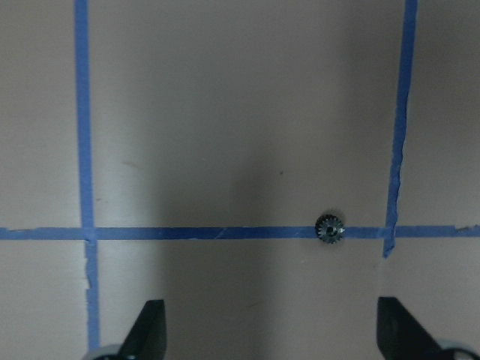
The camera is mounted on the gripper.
<question>Let me know the depth of the small dark toothed gear. Round it. Don't use digits.</question>
<answer>Twenty-eight centimetres</answer>
<question>In order to align with the small dark toothed gear, should the arm translate left or right?</question>
<answer>Right</answer>
